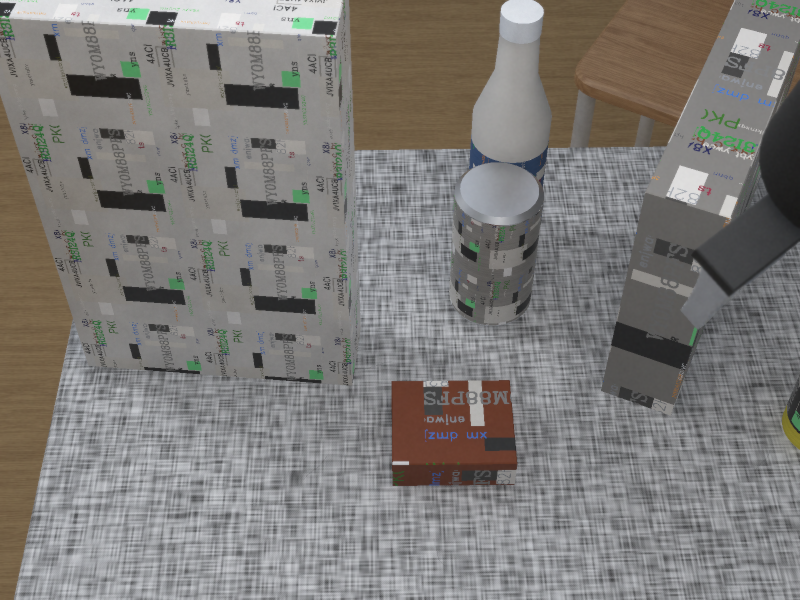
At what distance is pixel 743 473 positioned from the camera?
844mm

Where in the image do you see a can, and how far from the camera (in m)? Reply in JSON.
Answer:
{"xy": [494, 242], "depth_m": 0.855}

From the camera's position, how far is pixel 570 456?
0.853 meters

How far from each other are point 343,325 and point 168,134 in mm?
199

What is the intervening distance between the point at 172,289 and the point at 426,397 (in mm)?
198

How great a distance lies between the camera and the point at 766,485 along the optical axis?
2.747ft

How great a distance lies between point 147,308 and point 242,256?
0.098 meters

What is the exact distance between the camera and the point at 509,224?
2.761ft

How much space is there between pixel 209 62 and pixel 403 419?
0.984ft

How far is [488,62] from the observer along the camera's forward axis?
252.0 cm

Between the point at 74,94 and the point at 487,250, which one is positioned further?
the point at 487,250

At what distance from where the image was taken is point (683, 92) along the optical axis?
5.703 feet

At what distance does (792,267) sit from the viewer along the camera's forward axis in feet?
3.199

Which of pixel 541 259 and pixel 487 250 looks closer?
pixel 487 250

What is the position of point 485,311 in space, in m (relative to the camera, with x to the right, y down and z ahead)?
(0.067, 0.009, 0.915)

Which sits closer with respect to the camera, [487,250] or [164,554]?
[164,554]

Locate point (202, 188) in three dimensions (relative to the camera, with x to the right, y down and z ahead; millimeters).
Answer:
(-126, -71, 747)

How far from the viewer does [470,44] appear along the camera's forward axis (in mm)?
2560
